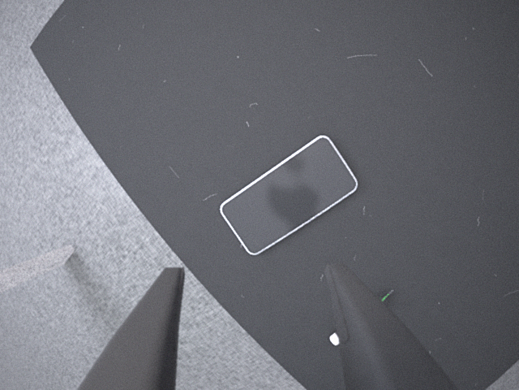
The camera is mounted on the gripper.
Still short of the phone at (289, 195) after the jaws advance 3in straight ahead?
yes
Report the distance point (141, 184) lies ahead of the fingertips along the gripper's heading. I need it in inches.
8.8in
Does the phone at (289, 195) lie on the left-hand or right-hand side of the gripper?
right
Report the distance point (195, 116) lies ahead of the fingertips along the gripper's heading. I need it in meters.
0.249m
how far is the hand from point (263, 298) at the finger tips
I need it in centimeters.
25.1cm
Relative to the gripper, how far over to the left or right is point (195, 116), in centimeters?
4.9cm to the left
